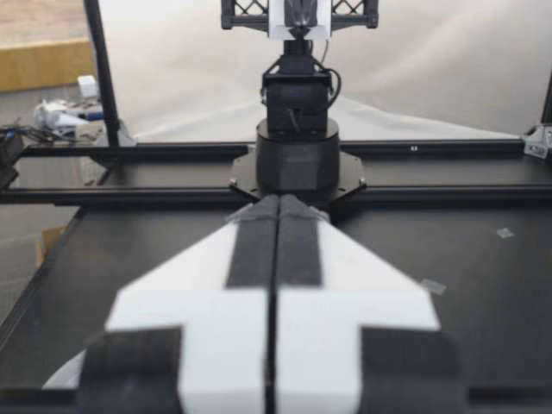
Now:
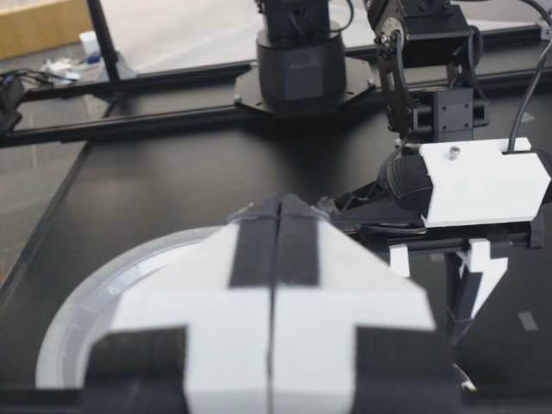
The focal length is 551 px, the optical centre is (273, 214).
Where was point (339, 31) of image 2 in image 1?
[336, 132]
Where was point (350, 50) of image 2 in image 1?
[344, 143]
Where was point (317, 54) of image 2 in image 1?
[314, 151]
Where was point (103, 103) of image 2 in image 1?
[99, 167]
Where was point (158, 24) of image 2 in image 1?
[162, 96]
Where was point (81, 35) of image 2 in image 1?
[80, 78]
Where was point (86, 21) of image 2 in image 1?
[88, 66]
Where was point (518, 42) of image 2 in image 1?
[502, 154]
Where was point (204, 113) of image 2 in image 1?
[199, 192]
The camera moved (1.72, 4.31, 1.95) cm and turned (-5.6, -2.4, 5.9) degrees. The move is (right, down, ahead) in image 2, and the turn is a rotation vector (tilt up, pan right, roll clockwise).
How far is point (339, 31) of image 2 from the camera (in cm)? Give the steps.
Match in image 1: (336, 132)
Lens distortion: small
With the camera's turn undone = (336, 132) rotated by (5.6, 2.4, -5.9) degrees = (349, 68)
Parallax in y = 68 - 31 = 37 px
Pixels from centre = 68 - 214 = -146 px
Depth = (focal length × move down - pixels from centre × move ahead) / parallax = (551 × 4.31 - (-146) × 1.95) / 37 = (2374.81 - (-284.7)) / 37 = 2659.51 / 37 = 71.9 cm
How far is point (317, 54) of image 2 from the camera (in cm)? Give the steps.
Match in image 1: (314, 151)
Lens distortion: small
With the camera's turn undone = (314, 151) rotated by (5.6, 2.4, -5.9) degrees = (328, 90)
Parallax in y = 90 - 54 = 36 px
Pixels from centre = 90 - 214 = -124 px
Depth = (focal length × move down - pixels from centre × move ahead) / parallax = (551 × 4.31 - (-124) × 1.95) / 36 = (2374.81 - (-241.8)) / 36 = 2616.61 / 36 = 72.7 cm
